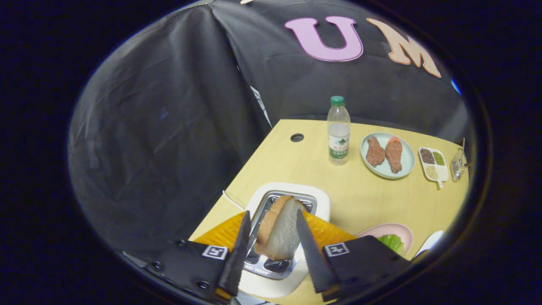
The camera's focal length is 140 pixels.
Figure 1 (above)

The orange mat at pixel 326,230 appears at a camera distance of 9 centimetres.
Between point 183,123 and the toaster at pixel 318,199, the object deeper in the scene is point 183,123.
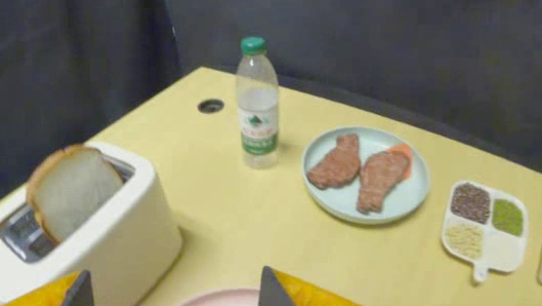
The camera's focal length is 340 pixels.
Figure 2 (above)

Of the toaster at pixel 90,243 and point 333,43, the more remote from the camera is point 333,43.
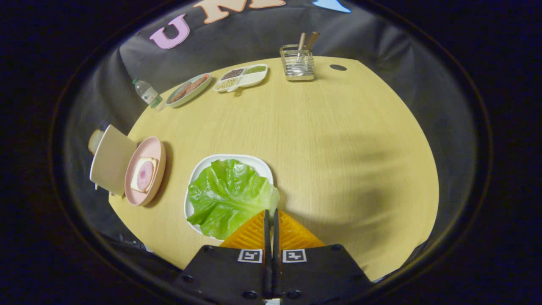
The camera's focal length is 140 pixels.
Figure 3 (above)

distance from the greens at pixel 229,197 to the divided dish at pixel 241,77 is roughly 38 centimetres
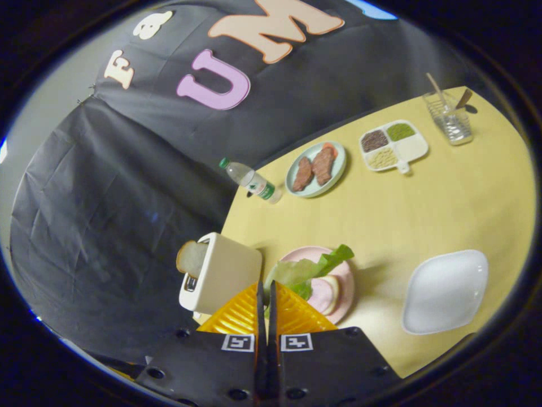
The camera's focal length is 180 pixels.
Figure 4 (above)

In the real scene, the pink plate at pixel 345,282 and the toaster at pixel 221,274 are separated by 25 centimetres, point to point.
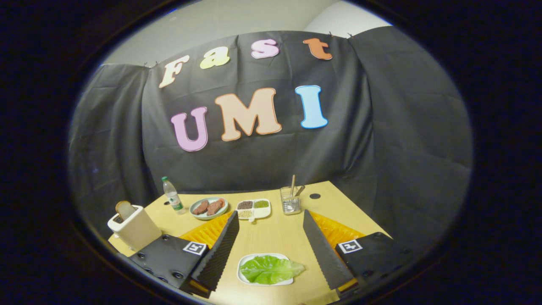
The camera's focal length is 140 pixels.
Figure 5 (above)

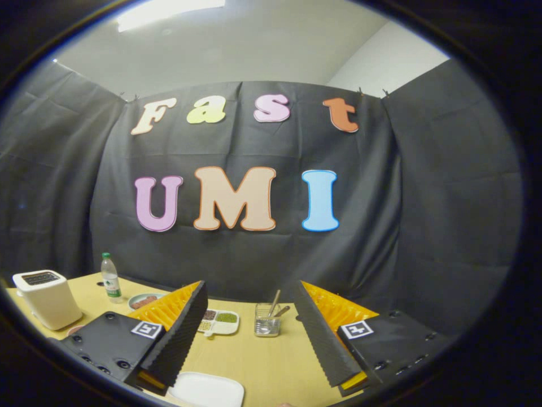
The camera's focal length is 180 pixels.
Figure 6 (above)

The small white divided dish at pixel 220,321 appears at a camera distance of 46 centimetres.
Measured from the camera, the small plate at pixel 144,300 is 48 centimetres away.
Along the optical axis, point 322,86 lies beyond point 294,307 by 33 centimetres.
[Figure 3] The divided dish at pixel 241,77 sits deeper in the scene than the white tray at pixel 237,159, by 13 centimetres.
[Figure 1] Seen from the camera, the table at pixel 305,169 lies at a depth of 42 centimetres.
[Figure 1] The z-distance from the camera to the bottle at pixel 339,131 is 31 centimetres.
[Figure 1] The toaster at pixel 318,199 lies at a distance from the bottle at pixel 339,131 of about 22 centimetres.
